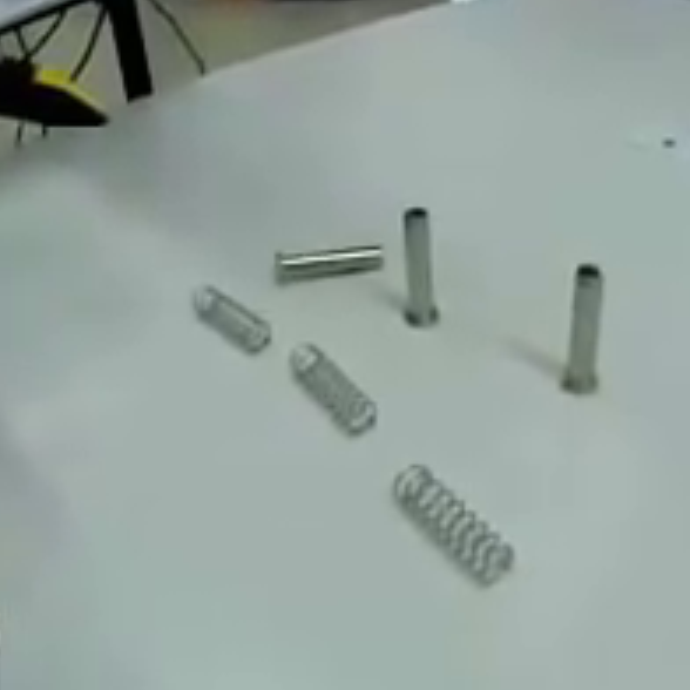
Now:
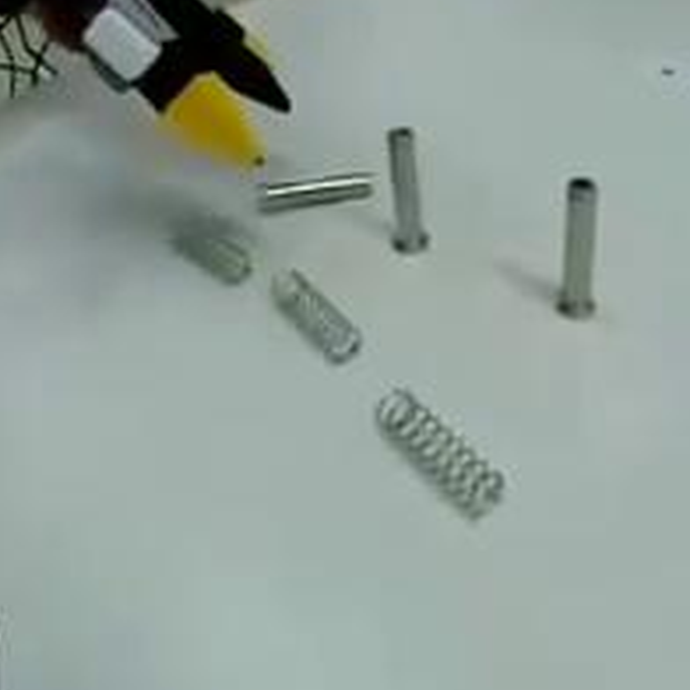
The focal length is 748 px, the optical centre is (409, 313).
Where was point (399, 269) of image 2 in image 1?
[411, 342]
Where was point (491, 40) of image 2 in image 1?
[495, 106]
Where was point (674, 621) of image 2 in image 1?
[670, 683]
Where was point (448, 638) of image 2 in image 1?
out of view
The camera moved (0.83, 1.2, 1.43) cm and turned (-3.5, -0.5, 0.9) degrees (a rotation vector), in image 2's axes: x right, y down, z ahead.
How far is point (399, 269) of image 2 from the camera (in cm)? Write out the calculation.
Same point in image 1: (411, 342)
Lens distortion: small
Without the rotation = (411, 342) rotated by (3.5, 0.5, -0.9) degrees = (418, 296)
Shift in y = 296 - 269 = 27 px
Pixels from centre = 296 - 313 = -17 px
Depth = (focal length * move down - pixels from centre * move ahead) / shift = (748 * 1.2 - (-17) * 1.43) / 27 = (897.6 - (-24.31)) / 27 = 921.91 / 27 = 34.1 cm
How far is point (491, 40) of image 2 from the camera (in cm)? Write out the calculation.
Same point in image 1: (495, 106)
Lens distortion: too large to triangulate
Estimated depth ~ 59.2 cm
